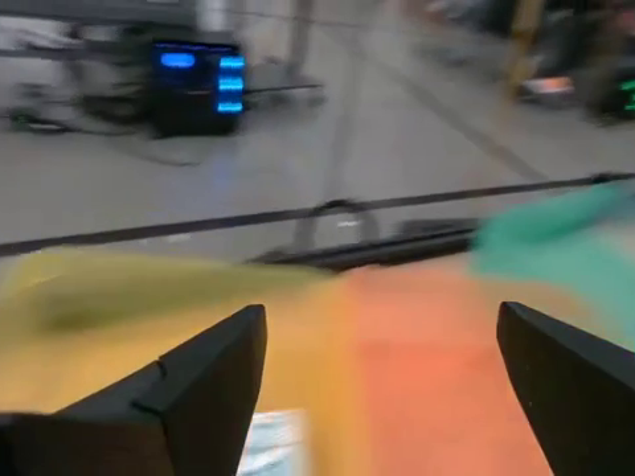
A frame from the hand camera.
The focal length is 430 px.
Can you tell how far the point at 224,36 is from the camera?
221.1 centimeters

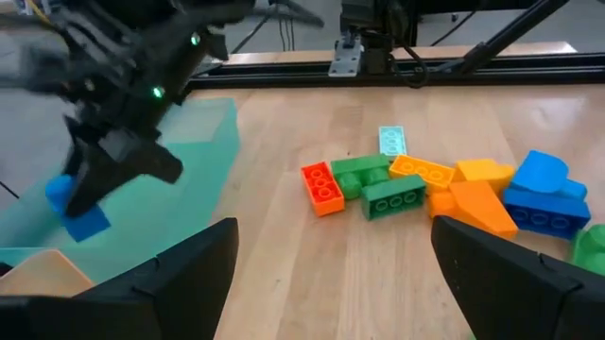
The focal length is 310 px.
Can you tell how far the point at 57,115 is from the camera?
252.7 centimeters

